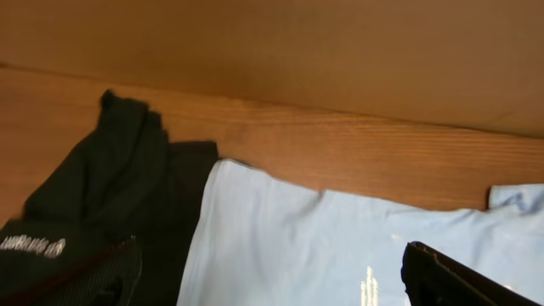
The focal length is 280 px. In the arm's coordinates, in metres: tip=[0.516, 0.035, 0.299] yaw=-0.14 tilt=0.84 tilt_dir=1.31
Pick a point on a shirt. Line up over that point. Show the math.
Shirt: at (297, 247)
Spot straight below the gripper: (240, 260)
Offset right in the image ≈ 0.079 m
Offset up in the image ≈ 0.017 m
Image right, in the arm's axes = (cos(yaw), sin(yaw)) = (cos(-0.14), sin(-0.14)) = (0.990, -0.140)
Image up, in the arm's axes = (-sin(yaw), cos(yaw)) = (0.140, 0.990)
Move = offset right × image right + offset up × image up = 0.079 × (0.990, -0.140) + 0.017 × (0.140, 0.990) = (0.081, 0.006) m
New position = tip + move = (0.516, 0.035) + (0.081, 0.006) = (0.597, 0.041) m
Length of the move = √(0.081² + 0.006²) = 0.081 m
Lined up before moving (within 0.02 m)? 0.081 ≥ 0.02, so no
